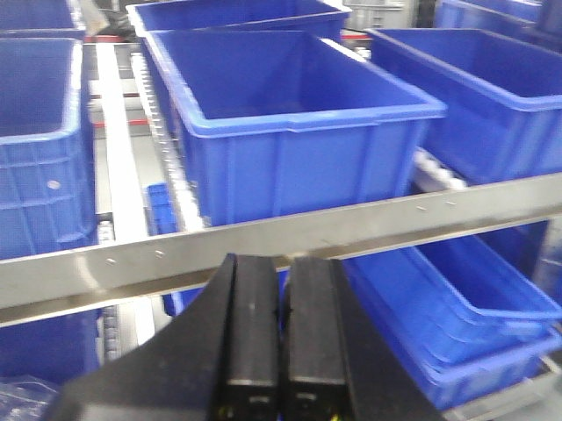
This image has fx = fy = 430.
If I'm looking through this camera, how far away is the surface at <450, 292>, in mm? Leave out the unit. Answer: 901
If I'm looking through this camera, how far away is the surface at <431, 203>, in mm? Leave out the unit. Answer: 695
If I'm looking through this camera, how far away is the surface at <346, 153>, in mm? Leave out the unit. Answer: 597
